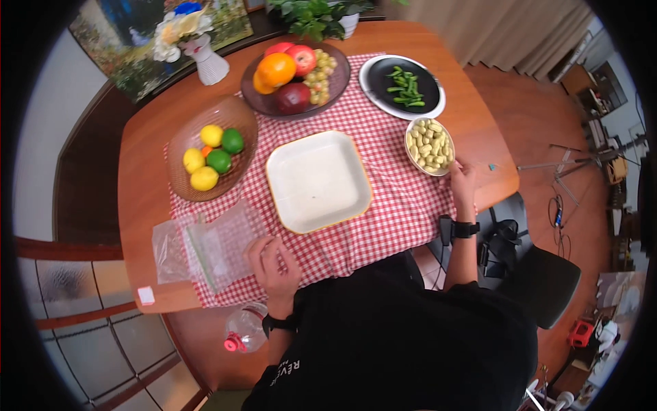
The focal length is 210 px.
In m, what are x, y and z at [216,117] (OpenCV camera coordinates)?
(-0.335, -0.246, 0.484)

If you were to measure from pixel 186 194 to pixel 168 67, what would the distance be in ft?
1.921

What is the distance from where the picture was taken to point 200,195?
45.0 centimetres

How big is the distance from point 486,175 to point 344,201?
42.8 cm

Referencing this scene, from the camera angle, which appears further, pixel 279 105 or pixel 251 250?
pixel 279 105

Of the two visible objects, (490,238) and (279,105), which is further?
(490,238)

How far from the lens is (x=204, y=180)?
15.88 inches

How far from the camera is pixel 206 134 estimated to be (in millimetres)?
440

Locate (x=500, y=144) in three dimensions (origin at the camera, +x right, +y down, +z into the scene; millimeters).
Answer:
(543, -199, 514)

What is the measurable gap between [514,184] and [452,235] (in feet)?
1.147

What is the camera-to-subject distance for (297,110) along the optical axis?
39.8 cm

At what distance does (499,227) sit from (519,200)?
204mm

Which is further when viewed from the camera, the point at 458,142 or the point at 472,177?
the point at 458,142

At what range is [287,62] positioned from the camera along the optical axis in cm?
32.4

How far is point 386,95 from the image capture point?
0.491 m

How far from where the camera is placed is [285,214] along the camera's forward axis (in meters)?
0.435

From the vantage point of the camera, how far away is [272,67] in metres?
0.317

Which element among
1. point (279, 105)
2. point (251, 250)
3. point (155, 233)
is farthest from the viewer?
point (155, 233)

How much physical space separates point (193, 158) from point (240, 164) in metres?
0.126

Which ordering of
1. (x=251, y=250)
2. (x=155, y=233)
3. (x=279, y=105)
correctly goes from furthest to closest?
(x=155, y=233)
(x=279, y=105)
(x=251, y=250)

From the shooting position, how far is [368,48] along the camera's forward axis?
23.67 inches

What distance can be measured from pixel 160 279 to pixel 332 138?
0.614 m

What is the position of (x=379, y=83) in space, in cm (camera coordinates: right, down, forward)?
(11.9, -32.9, 49.5)
